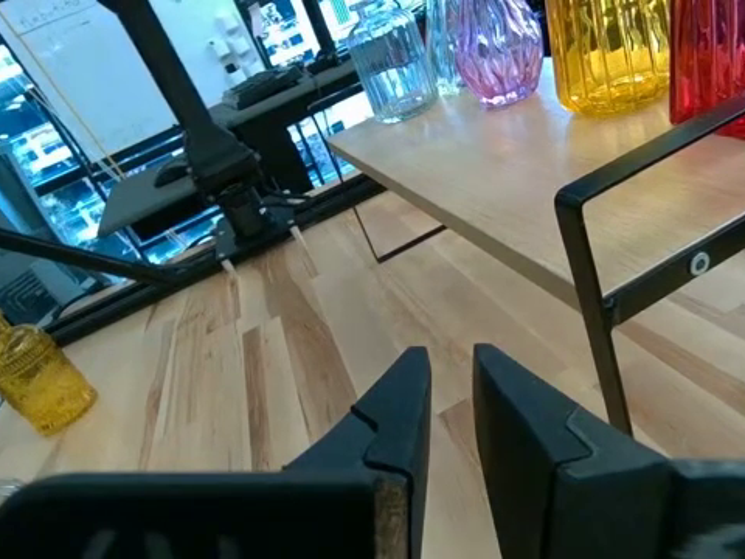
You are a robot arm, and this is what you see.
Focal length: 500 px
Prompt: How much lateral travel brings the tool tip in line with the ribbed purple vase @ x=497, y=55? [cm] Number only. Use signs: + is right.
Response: 5.4

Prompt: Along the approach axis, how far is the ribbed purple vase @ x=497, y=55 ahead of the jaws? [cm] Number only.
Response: 28.1

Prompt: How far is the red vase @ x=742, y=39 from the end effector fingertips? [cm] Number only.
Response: 17.8

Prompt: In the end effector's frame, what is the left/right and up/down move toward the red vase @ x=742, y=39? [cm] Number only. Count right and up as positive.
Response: [11.7, 7.5]

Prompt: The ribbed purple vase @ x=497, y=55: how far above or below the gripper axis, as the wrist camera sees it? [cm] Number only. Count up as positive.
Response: 8.0

